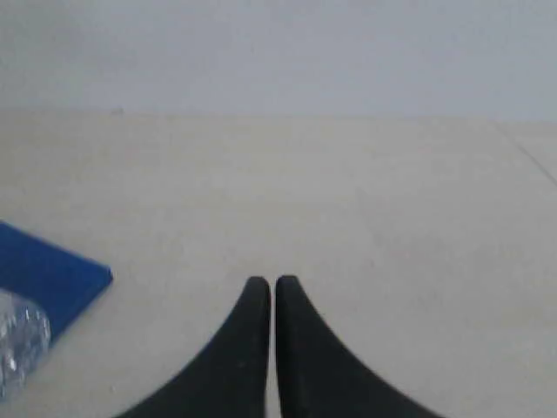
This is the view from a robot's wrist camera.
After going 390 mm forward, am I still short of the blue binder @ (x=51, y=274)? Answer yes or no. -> No.
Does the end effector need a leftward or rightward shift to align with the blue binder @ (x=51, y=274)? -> I'd say left.
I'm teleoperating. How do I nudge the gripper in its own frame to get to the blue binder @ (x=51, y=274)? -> Move the gripper 191 mm to the left, 126 mm down and 225 mm forward.
